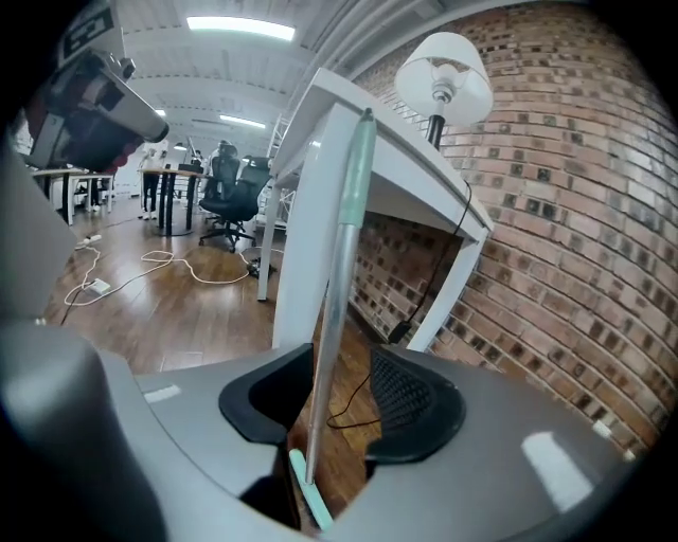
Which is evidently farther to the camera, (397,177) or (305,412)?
(305,412)

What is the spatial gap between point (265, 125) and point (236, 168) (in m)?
2.984

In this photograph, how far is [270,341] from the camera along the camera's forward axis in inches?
27.07

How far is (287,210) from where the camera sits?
113.19 inches

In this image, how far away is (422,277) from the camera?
2.130 ft

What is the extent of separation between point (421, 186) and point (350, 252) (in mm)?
166

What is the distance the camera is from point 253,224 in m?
2.644

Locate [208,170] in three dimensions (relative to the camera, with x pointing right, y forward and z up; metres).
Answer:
(-2.057, 1.833, 1.493)

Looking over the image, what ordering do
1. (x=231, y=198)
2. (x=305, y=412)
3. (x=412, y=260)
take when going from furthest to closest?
(x=231, y=198) > (x=412, y=260) > (x=305, y=412)

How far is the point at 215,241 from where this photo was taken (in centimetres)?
159.0

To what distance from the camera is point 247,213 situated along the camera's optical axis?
1.604 meters

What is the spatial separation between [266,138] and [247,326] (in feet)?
16.814

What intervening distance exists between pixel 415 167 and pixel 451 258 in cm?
50.2

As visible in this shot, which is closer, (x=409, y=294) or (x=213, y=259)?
(x=409, y=294)

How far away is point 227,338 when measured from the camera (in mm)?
607

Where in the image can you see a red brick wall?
[550,212]

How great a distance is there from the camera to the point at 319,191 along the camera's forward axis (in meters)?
0.144

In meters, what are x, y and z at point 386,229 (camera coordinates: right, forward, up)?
(0.252, 0.844, 0.206)
